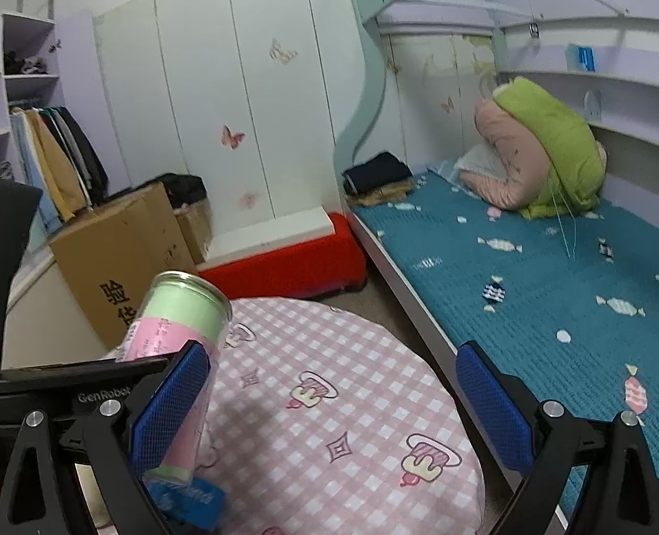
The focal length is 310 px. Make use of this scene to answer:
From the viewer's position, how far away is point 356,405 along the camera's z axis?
0.293 meters

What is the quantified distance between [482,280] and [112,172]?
174.3 centimetres

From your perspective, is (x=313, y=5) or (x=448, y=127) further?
(x=448, y=127)

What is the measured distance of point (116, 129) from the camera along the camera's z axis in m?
1.249

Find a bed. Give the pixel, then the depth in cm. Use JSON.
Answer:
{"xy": [556, 302], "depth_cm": 67.8}

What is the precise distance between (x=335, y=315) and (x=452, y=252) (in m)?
0.719

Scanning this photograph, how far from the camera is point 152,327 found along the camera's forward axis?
16.5 centimetres

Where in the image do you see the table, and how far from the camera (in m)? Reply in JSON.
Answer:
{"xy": [339, 458], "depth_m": 0.244}

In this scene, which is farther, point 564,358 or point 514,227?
point 514,227

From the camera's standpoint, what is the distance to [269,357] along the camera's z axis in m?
0.376

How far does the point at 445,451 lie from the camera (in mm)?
225

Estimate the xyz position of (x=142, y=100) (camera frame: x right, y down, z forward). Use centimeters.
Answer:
(-96.8, -85.2, 122.0)

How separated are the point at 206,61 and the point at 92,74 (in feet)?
2.112

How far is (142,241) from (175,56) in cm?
102.2

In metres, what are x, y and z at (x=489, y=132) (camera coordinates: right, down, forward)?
(0.728, -0.605, 1.189)

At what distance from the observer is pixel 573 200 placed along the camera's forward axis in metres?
0.954

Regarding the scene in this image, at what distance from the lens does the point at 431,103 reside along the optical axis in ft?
4.998

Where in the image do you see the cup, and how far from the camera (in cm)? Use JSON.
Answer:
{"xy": [178, 331], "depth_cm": 16.9}

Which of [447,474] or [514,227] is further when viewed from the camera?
[514,227]

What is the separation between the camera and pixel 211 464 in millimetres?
251
